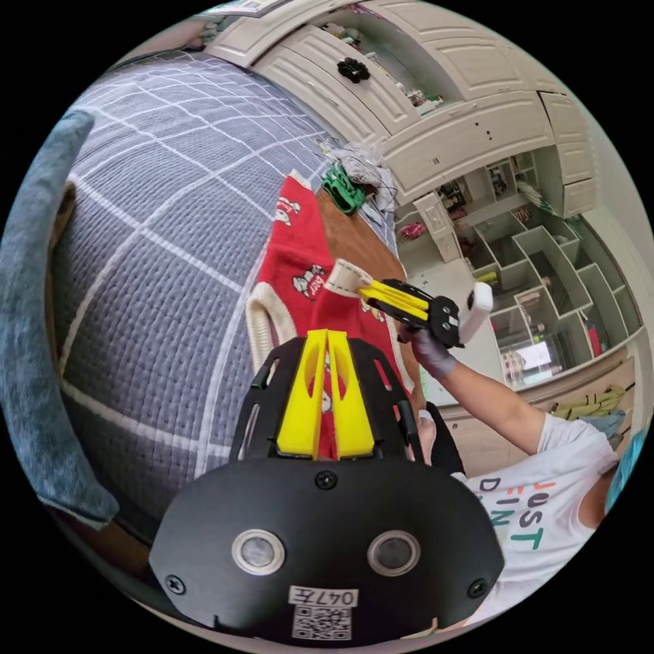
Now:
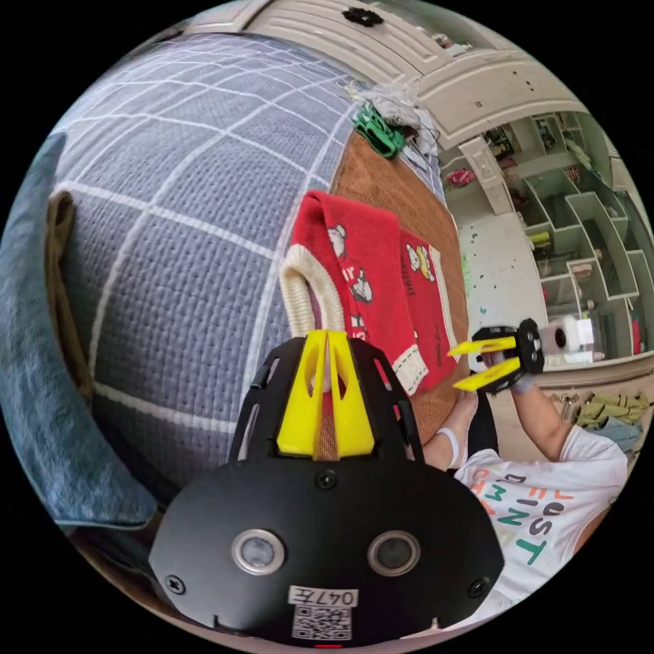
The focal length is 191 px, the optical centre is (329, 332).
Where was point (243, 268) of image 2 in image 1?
[215, 298]
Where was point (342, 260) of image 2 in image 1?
[300, 300]
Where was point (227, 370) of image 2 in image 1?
[192, 389]
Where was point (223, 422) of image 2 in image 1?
[185, 438]
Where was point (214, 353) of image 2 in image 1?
[181, 370]
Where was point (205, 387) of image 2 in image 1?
[170, 402]
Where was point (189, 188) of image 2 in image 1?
[178, 219]
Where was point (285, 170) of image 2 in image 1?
[259, 218]
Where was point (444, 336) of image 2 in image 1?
[396, 372]
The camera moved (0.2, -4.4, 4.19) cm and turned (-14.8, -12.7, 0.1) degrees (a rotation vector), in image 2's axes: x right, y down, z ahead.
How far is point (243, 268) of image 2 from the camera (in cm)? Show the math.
Match in image 1: (215, 298)
Lens distortion: too large to triangulate
Depth by eye: about 31.2 cm
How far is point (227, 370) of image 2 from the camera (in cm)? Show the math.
Match in image 1: (192, 389)
Lens distortion: too large to triangulate
Depth by eye: about 28.2 cm
